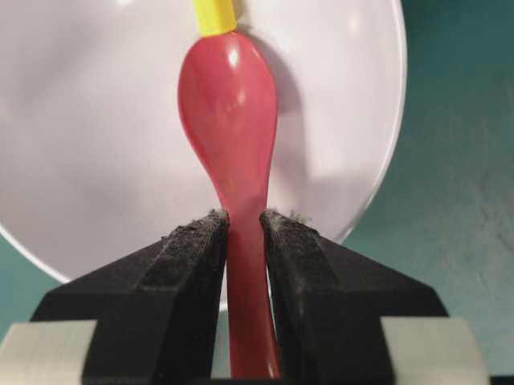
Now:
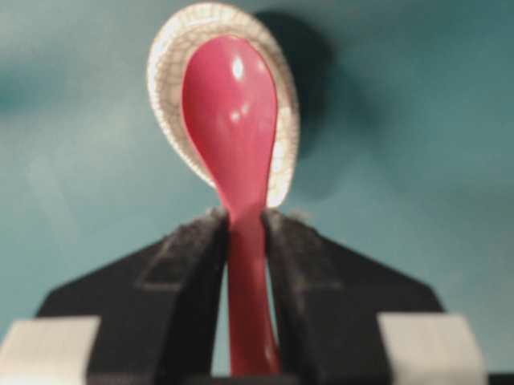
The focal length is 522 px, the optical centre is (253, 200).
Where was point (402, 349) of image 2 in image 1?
on the gripper
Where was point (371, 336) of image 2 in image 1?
on the gripper
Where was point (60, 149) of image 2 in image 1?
out of view
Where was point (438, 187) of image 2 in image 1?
out of view
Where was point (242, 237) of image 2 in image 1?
moved
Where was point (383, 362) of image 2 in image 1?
on the gripper
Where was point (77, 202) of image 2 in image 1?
out of view
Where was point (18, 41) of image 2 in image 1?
out of view
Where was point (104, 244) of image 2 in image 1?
out of view
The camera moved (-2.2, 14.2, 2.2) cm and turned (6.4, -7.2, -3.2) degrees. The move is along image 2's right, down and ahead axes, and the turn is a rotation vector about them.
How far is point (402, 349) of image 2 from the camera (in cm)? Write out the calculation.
Match in image 1: it moves with the camera, so can't triangulate
Depth ≈ 7.4 cm
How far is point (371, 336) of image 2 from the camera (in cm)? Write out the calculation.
Match in image 1: it moves with the camera, so can't triangulate
Depth ≈ 7.6 cm
